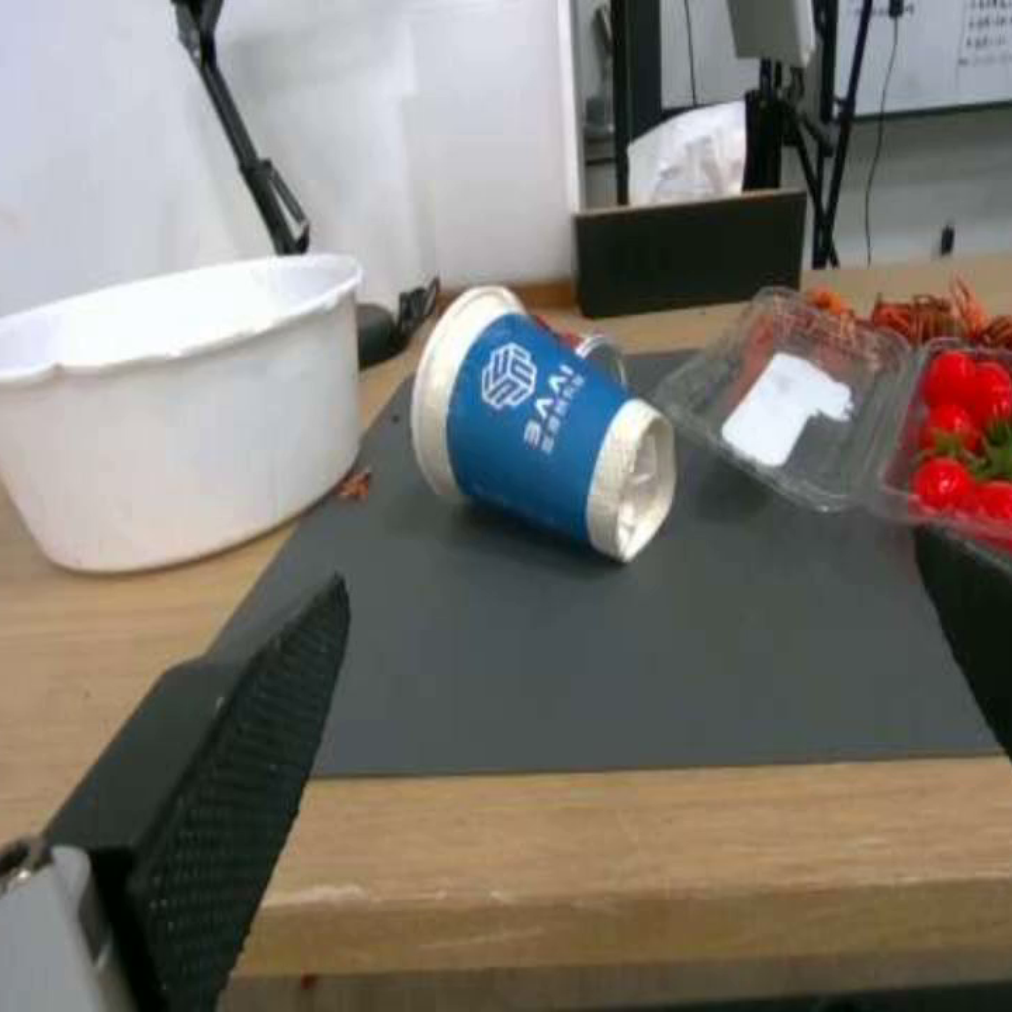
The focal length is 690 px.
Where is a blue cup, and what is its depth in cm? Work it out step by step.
Position in the image: (534, 423)
Opposite edges: (418, 373), (677, 467)
Size in the image = √((677 − 418)² + (467 − 373)²) = 276 px
Physical size ≈ 13.3 cm
Distance = focal length × physical size / size in the image = 690 × 13.3 / 276 = 33.2 cm
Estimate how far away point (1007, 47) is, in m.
2.322
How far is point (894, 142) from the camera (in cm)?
257.3
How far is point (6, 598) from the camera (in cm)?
36.5
